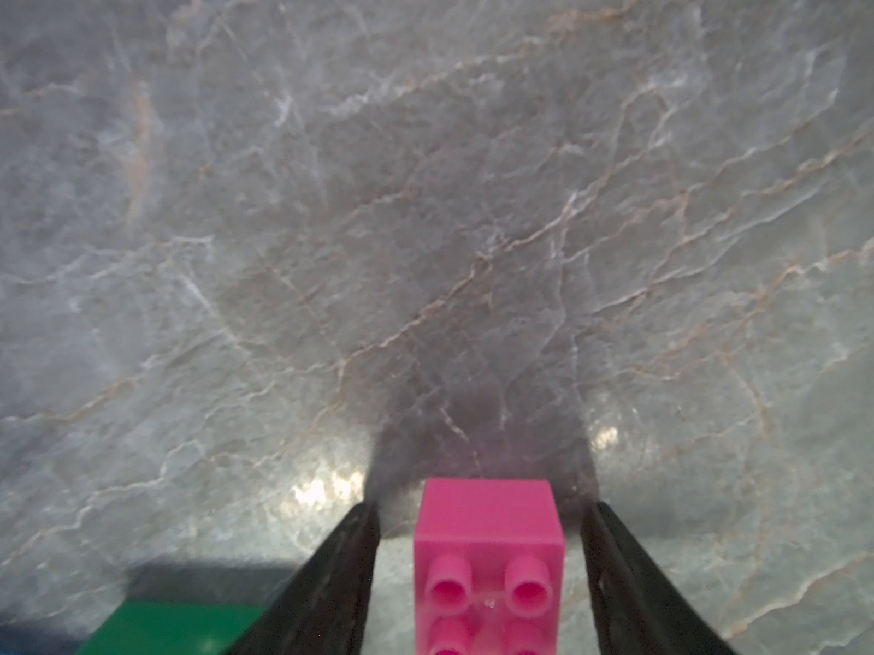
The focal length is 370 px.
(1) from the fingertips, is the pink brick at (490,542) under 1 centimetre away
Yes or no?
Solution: no
